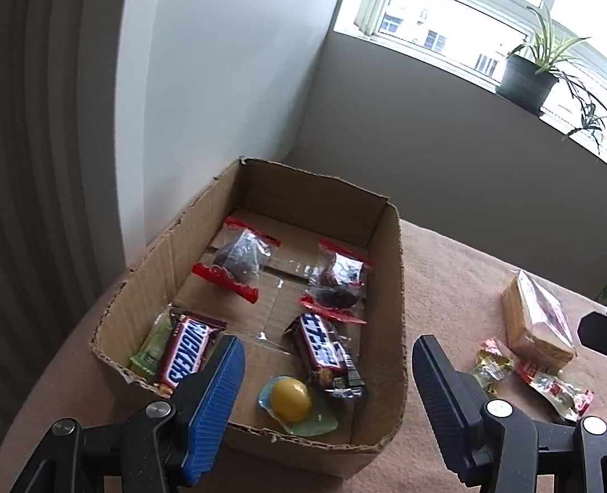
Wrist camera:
<question>Estimate the camera's range to point column 403, row 228.
a. 42.3 cm
b. 20.2 cm</question>
<answer>a</answer>
<question>Between point column 323, row 137 and point column 403, row 228, what's the distance?
a. 160.0 cm
b. 48.1 cm
c. 87.7 cm
d. 291.9 cm</question>
<answer>b</answer>
<question>point column 457, row 97 further from lens than point column 453, row 219
a. Yes
b. No</question>
<answer>b</answer>
<question>Check whether point column 323, row 137 lies at a greater depth than point column 206, row 249.
a. No
b. Yes</question>
<answer>b</answer>
<question>How much farther from the camera is the potted plant located at column 531, row 72 than point column 368, row 474?
a. 78.3 cm
b. 41.3 cm
c. 21.8 cm
d. 148.4 cm</question>
<answer>b</answer>
<question>I'd like to know the distance between point column 206, row 249 and the potted plant located at column 531, row 72.
a. 79.0 cm
b. 38.0 cm
c. 164.2 cm
d. 341.3 cm</question>
<answer>a</answer>
<question>Give me the depth of point column 387, row 68.
a. 100.9 cm
b. 69.5 cm
c. 47.9 cm</question>
<answer>b</answer>
